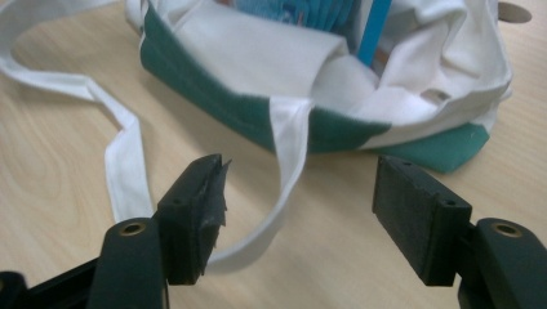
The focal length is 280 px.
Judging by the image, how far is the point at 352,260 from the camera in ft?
0.530

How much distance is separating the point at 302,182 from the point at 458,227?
12.5 centimetres

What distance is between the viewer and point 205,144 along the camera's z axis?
0.688 ft

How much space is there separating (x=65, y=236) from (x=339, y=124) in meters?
0.176

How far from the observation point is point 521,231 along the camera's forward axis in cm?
6.4

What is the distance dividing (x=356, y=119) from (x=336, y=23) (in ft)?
0.257

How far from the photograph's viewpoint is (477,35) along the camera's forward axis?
7.25 inches

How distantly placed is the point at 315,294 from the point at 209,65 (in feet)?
0.524

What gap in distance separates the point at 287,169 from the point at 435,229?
0.079m

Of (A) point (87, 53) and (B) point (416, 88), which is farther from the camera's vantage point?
(A) point (87, 53)

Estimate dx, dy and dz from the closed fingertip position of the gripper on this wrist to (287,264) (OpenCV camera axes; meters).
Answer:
(-0.001, 0.057, 0.048)

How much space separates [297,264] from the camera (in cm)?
16.0

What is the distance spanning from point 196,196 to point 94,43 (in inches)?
11.64

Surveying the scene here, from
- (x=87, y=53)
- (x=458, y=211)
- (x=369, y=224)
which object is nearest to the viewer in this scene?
(x=458, y=211)

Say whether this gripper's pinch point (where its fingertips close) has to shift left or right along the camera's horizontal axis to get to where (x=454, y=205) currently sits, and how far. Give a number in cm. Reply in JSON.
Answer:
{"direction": "right", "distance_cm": 3.6}

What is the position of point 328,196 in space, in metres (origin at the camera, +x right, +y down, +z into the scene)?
(0.036, 0.028, 0.185)

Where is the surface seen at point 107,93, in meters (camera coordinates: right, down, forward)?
(-0.143, -0.053, 0.242)

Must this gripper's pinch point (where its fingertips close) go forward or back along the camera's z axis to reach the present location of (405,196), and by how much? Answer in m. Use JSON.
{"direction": "back", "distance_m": 0.029}

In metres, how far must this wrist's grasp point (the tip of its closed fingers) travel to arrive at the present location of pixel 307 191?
0.078

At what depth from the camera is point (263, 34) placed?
7.30 inches

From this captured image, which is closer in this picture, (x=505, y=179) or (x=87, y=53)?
(x=505, y=179)

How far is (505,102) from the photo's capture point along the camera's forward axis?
238 mm

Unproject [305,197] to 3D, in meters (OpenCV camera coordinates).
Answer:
(0.021, 0.029, 0.184)

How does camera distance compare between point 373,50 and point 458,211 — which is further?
point 373,50

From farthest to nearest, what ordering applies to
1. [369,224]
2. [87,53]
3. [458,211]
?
[87,53] > [369,224] > [458,211]

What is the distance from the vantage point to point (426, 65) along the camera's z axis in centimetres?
19.2

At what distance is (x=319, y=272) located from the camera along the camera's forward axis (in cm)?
15.8
